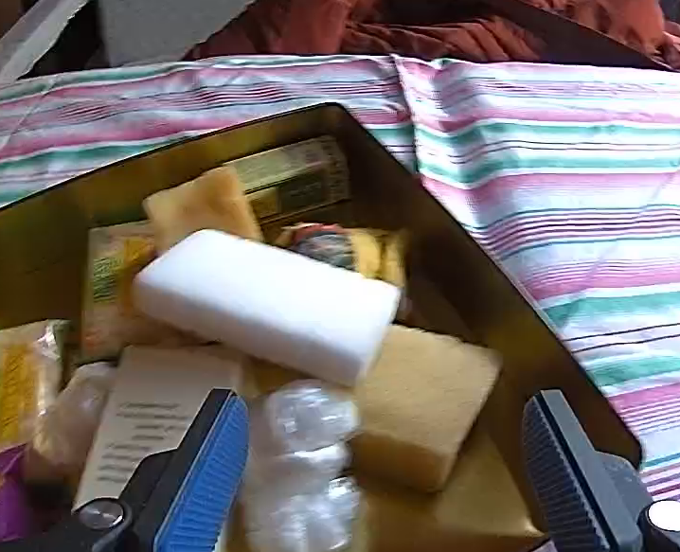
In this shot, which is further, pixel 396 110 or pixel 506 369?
pixel 396 110

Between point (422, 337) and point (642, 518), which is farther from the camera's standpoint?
point (422, 337)

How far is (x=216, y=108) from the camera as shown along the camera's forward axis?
457 millimetres

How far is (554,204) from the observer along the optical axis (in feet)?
1.177

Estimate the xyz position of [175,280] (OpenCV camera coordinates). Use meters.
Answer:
(-0.064, 0.002, 0.222)

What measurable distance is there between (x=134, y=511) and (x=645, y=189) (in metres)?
0.396

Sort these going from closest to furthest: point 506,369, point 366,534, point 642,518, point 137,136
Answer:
point 642,518, point 366,534, point 506,369, point 137,136

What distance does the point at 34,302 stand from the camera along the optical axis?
322 mm

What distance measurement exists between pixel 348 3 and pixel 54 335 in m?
0.489

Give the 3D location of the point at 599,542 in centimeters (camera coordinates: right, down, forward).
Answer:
(3.8, 4.0, 7.4)

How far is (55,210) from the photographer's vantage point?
0.320 m

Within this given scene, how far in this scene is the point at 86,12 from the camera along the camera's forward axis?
0.933m

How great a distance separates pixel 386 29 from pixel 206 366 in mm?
494

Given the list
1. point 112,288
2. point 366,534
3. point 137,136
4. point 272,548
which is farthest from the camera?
point 137,136

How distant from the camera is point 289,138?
35.6 cm

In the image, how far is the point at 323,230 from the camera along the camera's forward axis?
0.273m

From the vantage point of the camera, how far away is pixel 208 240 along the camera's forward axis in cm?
25.3

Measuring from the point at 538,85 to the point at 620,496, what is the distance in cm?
46.5

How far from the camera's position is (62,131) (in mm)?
455

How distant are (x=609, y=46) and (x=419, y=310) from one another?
450 mm

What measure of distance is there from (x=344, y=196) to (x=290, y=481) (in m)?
0.207

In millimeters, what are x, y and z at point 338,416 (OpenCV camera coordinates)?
(-1, 49, 201)

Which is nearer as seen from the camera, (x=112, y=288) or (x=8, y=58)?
(x=112, y=288)
